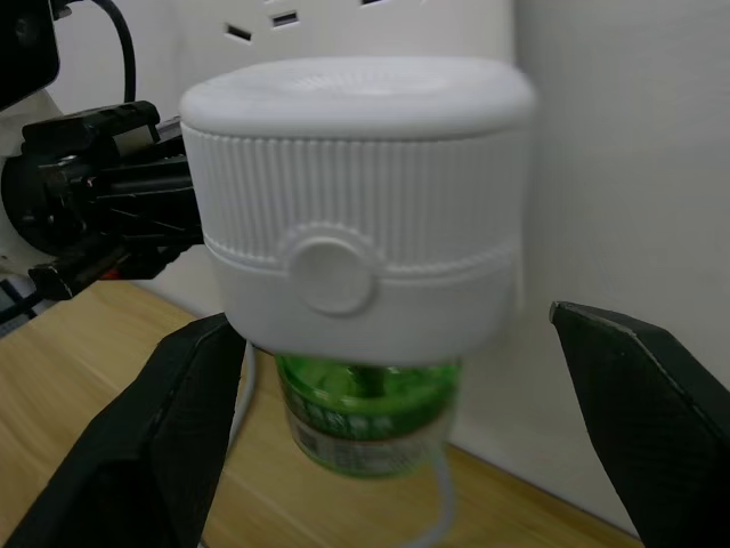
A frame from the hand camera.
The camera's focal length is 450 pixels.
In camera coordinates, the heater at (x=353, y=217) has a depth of 61 millimetres.
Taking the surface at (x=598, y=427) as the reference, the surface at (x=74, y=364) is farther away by 390 millimetres.
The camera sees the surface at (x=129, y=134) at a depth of 136 millimetres.
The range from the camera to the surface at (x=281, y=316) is 74 millimetres.
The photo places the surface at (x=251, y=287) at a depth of 74 millimetres.
